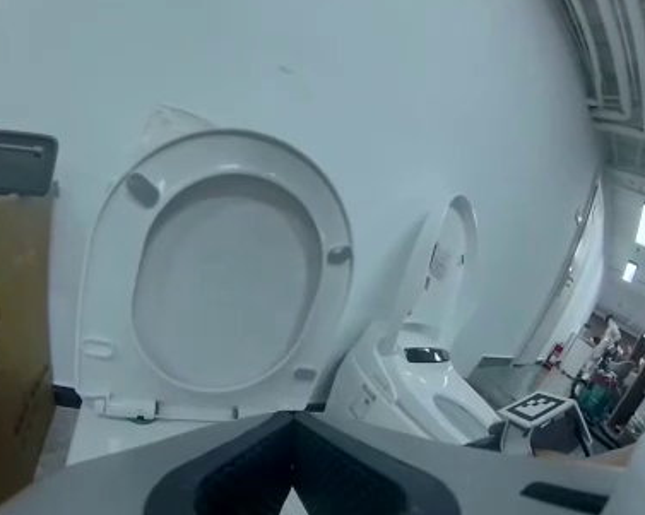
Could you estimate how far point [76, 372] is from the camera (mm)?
214
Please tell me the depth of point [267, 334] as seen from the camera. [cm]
35.7
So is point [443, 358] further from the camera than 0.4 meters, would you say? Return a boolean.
True
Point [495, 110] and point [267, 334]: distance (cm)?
120.9
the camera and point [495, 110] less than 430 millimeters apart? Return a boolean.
False
